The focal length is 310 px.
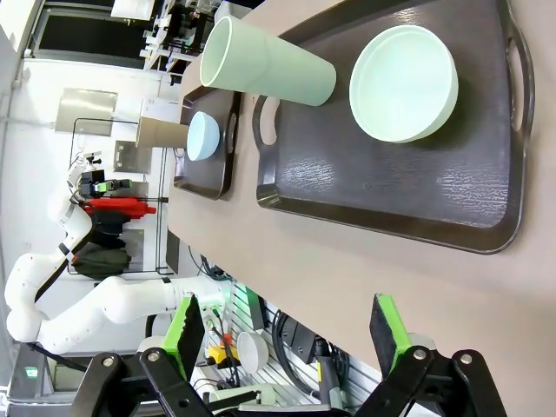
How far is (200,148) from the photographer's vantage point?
658mm

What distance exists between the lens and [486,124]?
0.229 metres

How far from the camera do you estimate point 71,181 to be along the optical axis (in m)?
0.797

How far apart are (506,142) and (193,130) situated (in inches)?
25.30

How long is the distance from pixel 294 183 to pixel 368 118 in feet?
0.612

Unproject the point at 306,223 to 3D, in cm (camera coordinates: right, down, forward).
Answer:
(3.9, 1.3, 44.6)

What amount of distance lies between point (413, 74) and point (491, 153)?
0.348 feet

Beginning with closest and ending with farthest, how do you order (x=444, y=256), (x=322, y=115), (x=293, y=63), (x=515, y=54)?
1. (x=515, y=54)
2. (x=444, y=256)
3. (x=293, y=63)
4. (x=322, y=115)

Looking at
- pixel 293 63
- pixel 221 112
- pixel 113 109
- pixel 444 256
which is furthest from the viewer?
pixel 113 109

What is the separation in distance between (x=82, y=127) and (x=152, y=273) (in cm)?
218.4

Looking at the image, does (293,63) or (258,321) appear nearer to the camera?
(293,63)

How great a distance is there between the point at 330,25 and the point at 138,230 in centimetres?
408.1

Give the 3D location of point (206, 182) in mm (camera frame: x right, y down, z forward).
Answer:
(-178, -77, 766)

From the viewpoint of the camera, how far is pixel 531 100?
16.8 centimetres

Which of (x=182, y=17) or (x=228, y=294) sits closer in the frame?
(x=228, y=294)

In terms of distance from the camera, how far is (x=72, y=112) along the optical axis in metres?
3.201

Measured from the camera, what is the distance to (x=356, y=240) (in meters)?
0.366

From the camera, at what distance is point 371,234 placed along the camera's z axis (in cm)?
34.9

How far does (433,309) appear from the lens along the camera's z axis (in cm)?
27.7

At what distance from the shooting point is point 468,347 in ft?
0.784

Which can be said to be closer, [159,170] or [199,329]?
[199,329]

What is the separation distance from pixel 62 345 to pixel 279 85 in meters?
0.953

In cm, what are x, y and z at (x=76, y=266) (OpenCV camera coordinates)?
(-256.9, 66.3, 342.9)
